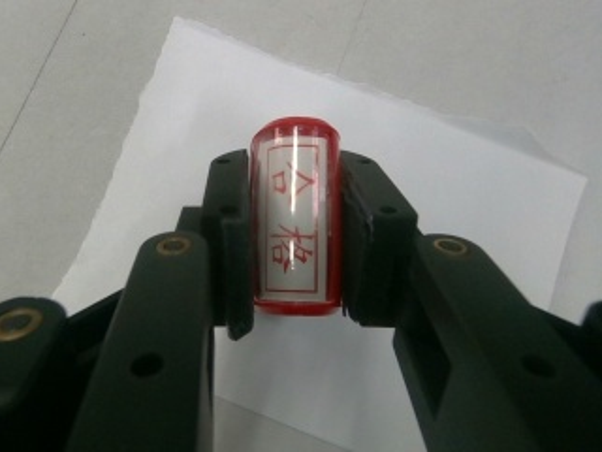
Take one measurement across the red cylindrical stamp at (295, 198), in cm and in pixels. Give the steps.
True span ≈ 4.8 cm
Edges: (295, 117), (295, 313)
Apparent span = 313 − 117 = 196 px
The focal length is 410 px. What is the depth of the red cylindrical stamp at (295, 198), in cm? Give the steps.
Distance = focal length × true span ÷ apparent span = 410 × 4.8 ÷ 196 = 10.0 cm
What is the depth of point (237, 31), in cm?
13.8
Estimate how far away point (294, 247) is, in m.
0.10
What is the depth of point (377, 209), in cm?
8.4
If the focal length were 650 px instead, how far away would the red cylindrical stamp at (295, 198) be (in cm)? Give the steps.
Distance = focal length × true span ÷ apparent span = 650 × 4.8 ÷ 196 = 15.9 cm
